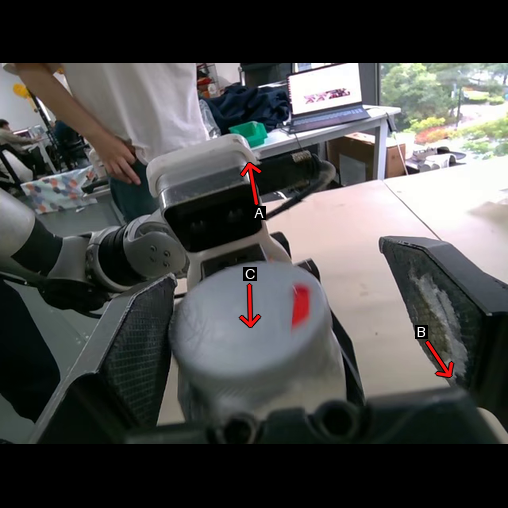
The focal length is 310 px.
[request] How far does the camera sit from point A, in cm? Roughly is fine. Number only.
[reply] 15
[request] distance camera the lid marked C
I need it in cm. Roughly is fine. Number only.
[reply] 9
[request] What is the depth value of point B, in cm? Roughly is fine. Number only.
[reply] 7
